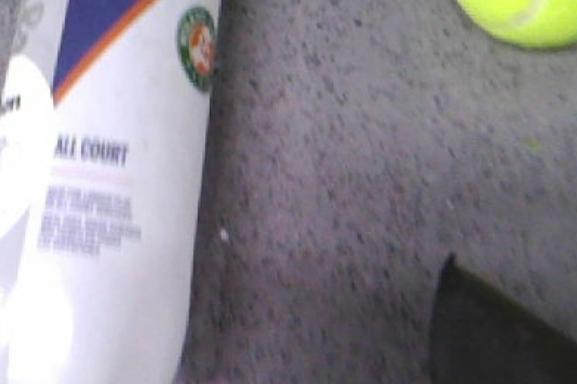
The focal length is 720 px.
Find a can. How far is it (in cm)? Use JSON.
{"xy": [78, 259], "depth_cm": 20.7}
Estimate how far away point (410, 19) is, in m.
0.280
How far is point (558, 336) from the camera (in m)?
0.092
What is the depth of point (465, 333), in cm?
10.4
